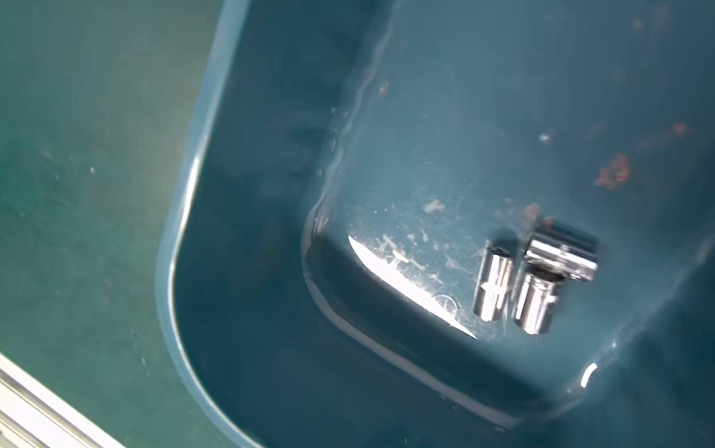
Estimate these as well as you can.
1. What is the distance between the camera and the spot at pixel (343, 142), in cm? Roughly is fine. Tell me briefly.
Estimated at 17 centimeters.
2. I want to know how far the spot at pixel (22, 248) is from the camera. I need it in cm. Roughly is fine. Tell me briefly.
Depth: 24 centimeters.
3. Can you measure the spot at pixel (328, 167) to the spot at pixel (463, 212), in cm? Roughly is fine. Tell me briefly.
It comes to 6 centimeters.
